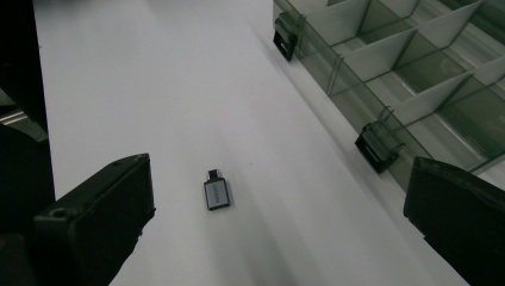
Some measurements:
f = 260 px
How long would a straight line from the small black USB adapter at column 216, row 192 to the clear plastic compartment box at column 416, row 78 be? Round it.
About 17 centimeters

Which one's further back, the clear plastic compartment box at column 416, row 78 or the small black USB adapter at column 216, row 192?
The clear plastic compartment box

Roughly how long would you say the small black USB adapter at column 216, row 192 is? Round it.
About 3 centimeters

